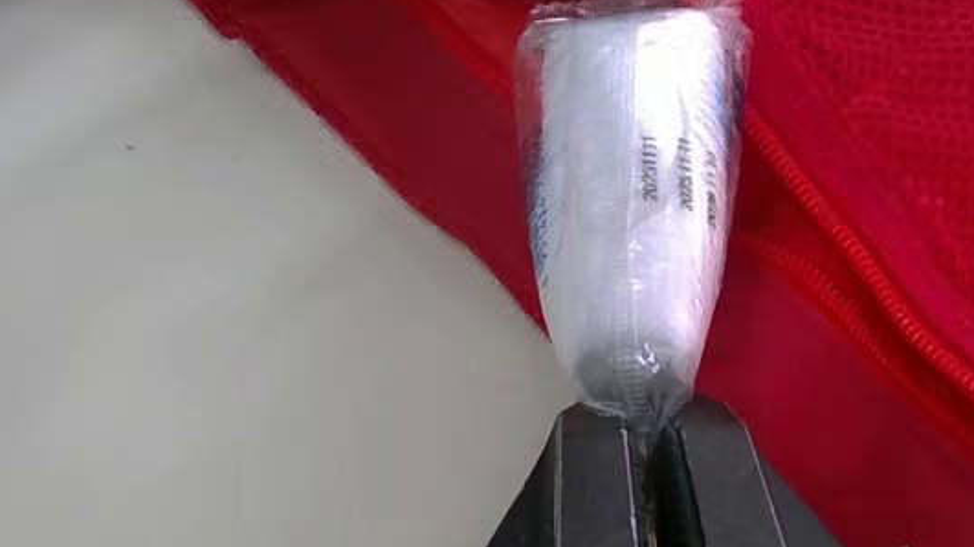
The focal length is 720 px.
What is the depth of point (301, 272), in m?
0.144
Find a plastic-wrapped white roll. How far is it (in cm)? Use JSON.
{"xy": [630, 92], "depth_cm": 9.5}
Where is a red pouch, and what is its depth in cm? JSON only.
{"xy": [927, 334], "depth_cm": 10.7}
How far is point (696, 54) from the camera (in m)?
0.099
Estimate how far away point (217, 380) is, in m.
0.136
